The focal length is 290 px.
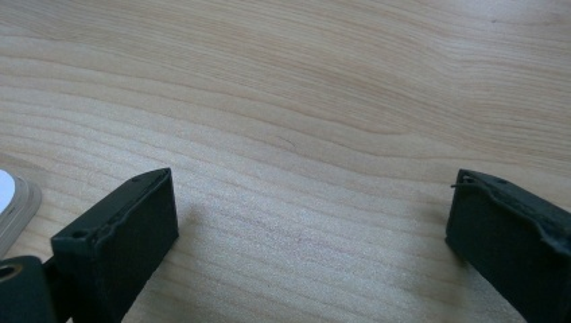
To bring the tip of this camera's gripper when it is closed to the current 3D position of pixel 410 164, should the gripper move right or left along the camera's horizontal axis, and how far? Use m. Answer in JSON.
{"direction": "right", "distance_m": 0.037}

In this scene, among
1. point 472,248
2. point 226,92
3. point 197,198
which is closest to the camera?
point 472,248

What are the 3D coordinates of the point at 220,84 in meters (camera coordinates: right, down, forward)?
(-0.028, -0.033, 0.126)

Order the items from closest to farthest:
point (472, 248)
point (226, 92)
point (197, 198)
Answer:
1. point (472, 248)
2. point (197, 198)
3. point (226, 92)

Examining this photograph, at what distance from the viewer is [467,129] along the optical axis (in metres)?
0.114

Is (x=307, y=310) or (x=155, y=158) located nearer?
(x=307, y=310)

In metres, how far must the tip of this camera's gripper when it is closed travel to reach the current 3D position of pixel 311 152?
0.010

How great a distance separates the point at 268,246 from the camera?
95 millimetres

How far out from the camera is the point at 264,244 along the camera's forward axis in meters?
0.095

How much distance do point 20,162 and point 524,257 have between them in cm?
15.8

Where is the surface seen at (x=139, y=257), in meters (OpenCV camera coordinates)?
(-0.033, 0.022, 0.066)

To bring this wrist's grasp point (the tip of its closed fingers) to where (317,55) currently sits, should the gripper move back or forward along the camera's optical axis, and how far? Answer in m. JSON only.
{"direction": "forward", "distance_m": 0.020}

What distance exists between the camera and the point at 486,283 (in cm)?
8.9

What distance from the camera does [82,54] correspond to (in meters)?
0.135

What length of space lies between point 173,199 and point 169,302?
33mm

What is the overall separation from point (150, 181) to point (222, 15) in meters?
0.106

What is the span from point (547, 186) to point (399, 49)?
79 mm

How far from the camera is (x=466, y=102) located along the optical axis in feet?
0.394

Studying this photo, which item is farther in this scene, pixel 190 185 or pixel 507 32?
pixel 507 32

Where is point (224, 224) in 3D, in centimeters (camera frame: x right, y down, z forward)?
(-2.0, 2.1, 9.8)

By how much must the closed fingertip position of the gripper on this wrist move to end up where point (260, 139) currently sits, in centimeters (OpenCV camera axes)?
(-1.8, -1.5, 0.1)

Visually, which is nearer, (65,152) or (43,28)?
(65,152)

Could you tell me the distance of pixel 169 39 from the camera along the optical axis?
13.9cm

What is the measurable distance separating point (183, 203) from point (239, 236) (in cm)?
2.3

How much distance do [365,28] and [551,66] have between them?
0.272ft

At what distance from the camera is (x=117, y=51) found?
0.444 ft

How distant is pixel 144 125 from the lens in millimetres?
116
